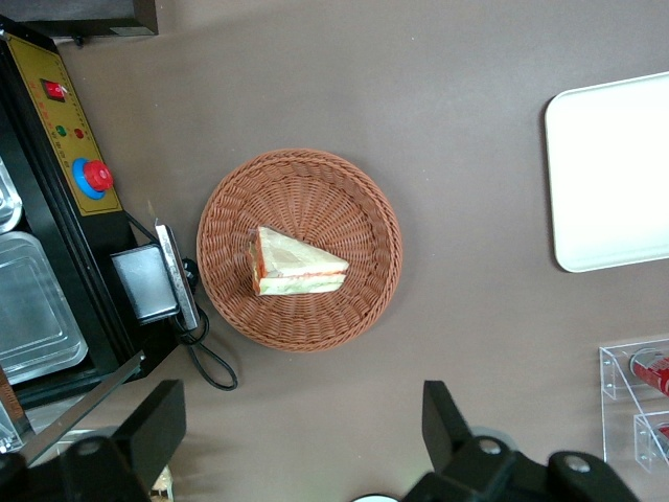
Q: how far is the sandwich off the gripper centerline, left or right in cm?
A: left by 4 centimetres
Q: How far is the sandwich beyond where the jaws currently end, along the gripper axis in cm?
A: about 37 centimetres
